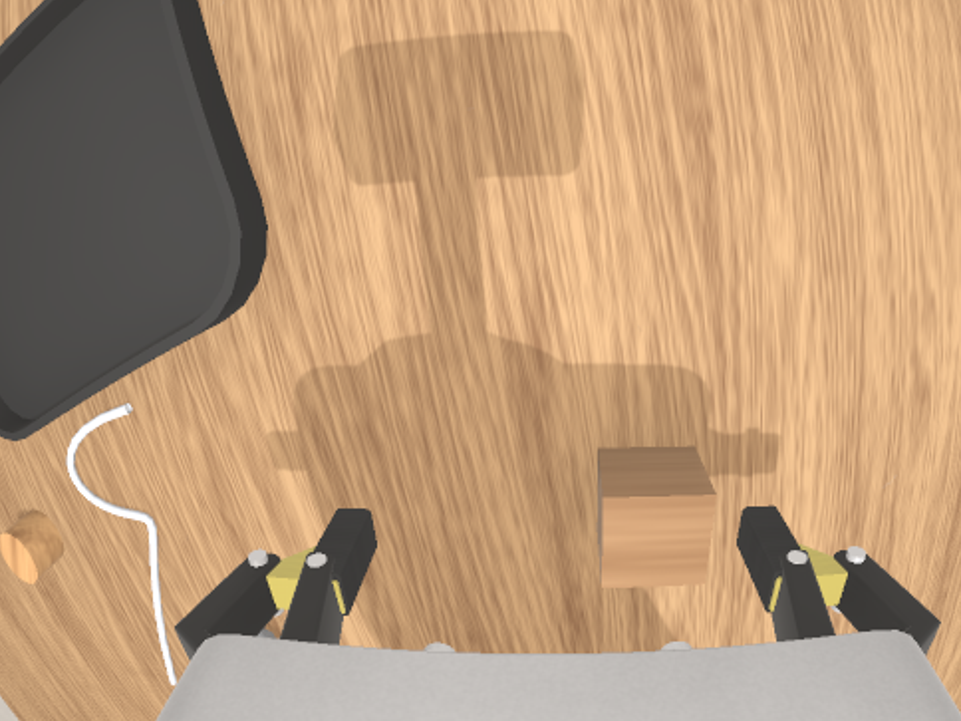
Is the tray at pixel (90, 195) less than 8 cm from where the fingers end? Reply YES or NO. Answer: NO
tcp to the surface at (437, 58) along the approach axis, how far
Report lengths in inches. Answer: 1.9 in
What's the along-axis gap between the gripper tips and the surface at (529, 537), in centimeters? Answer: 4.4 cm
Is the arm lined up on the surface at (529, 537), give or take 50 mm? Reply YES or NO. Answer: YES
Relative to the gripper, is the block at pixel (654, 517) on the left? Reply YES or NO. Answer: NO
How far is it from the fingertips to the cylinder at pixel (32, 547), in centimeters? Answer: 24.3 cm
